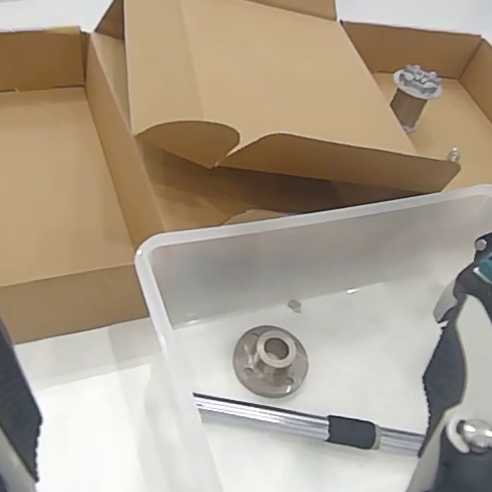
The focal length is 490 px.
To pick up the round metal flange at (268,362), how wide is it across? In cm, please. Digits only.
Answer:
5.8
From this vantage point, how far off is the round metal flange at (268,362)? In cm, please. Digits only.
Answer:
35.1
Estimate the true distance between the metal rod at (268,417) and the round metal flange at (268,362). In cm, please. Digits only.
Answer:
3.9
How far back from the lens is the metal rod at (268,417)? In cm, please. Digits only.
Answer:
33.7
